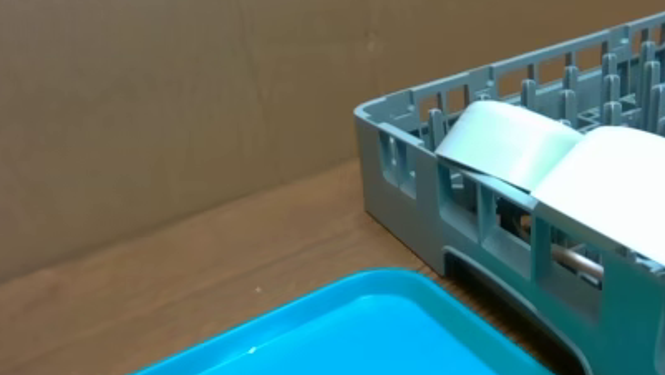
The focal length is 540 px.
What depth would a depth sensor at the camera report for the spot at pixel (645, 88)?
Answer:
about 60.9 cm
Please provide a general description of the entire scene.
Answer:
A grey plastic rack with upright pegs stands on a brown surface, with two pale, smooth objects at its near edge. Part of a bright blue tray is visible in the foreground. A plain brown wall or panel forms the background.
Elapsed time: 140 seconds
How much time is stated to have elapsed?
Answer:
The stated elapsed time is 140 seconds.
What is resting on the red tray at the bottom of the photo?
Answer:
The tray is blue, and its visible part appears empty.
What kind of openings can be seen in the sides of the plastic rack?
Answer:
The sides of the rack have a row of roughly rectangular openings.
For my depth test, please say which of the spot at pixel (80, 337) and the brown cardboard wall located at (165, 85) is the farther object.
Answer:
the brown cardboard wall located at (165, 85)
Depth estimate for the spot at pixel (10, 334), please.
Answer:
about 46.7 cm
